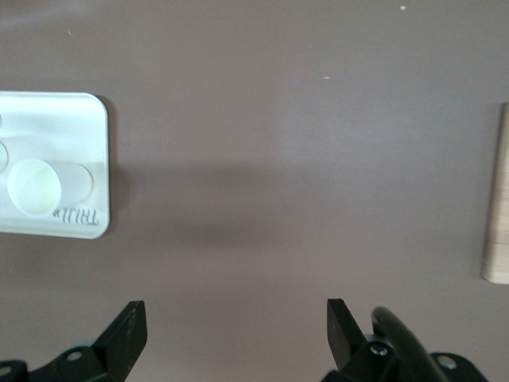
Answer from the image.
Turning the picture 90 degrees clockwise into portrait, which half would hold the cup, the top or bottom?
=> Top.
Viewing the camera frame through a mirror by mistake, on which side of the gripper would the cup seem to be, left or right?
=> Right.
